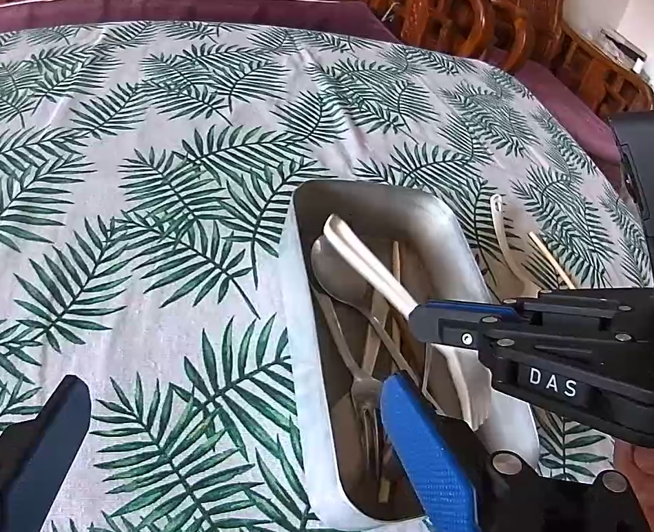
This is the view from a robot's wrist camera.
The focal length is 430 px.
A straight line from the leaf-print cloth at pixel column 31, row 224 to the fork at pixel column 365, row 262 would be twenty-four centimetres long.
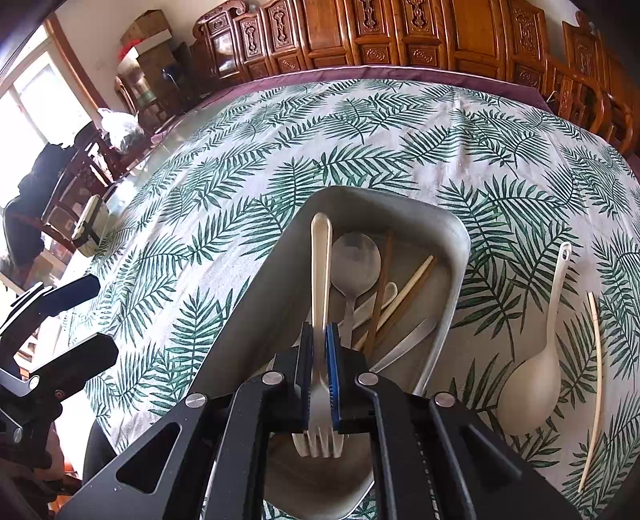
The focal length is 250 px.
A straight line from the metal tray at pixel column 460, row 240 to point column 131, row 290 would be thirty-nine centimetres long.
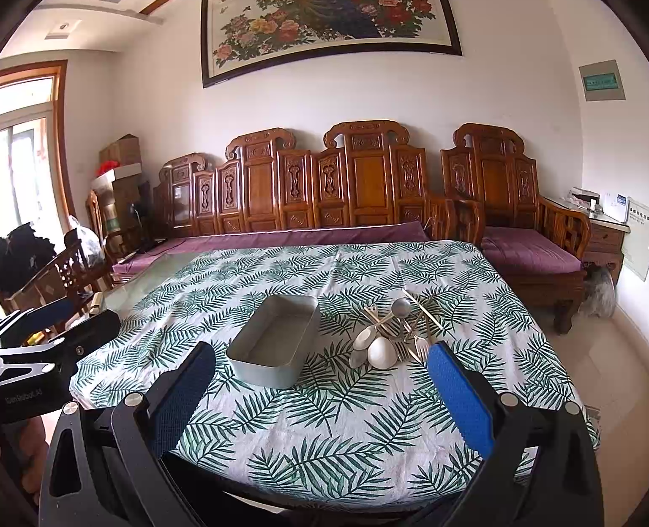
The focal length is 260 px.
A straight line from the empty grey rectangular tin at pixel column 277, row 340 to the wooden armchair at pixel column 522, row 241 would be one hundred twenty-nine centimetres long.
